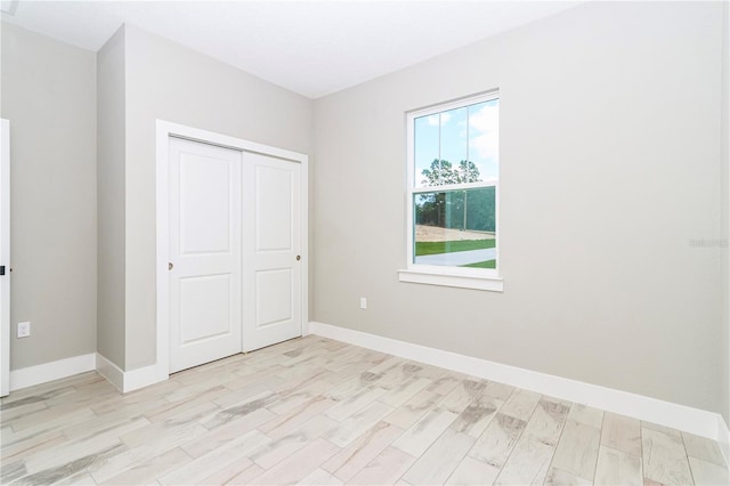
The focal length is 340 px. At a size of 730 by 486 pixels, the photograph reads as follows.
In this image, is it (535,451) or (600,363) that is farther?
(600,363)

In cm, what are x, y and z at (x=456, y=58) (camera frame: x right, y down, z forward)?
(82, -164, 305)

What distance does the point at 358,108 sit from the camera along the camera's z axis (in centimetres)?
376

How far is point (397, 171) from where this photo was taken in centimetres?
346

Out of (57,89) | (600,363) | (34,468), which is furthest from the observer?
(57,89)

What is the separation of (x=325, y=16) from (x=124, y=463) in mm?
3144

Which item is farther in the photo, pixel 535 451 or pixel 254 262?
pixel 254 262

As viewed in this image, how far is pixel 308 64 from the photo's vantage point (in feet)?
10.9

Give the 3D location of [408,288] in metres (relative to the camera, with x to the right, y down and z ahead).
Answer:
(0.44, 0.45, 3.40)

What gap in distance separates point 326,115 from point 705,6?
3.20m

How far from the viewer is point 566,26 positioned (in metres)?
2.52

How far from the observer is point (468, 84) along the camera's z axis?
298 centimetres

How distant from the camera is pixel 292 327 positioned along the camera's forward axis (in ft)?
13.1

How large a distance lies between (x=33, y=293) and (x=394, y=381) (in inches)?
120

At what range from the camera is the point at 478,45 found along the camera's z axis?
292cm

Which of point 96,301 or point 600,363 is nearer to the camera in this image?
point 600,363

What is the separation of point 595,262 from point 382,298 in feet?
6.28

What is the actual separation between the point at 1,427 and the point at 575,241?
13.1ft

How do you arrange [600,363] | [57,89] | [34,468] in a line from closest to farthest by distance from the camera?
[34,468] < [600,363] < [57,89]

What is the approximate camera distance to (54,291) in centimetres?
290

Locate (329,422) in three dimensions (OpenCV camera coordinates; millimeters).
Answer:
(-232, 1159, 2209)

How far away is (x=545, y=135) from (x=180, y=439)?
321 cm

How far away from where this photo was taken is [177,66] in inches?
116
